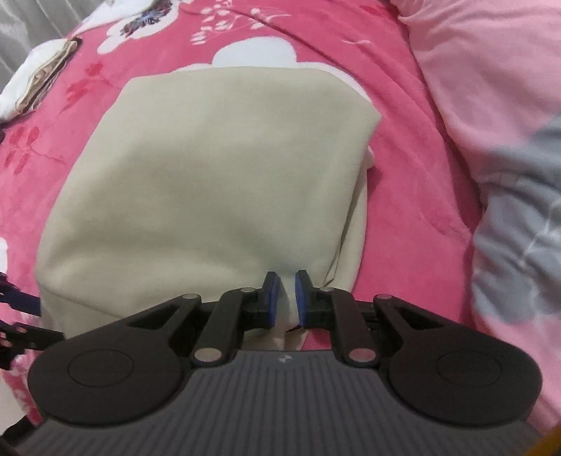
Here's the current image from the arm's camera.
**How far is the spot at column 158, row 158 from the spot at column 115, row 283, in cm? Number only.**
7

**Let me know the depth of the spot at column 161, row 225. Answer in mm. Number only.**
127

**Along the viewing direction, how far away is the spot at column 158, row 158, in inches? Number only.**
5

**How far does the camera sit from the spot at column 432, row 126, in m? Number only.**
0.19

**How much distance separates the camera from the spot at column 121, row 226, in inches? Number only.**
5

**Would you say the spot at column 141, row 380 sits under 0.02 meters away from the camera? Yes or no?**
no

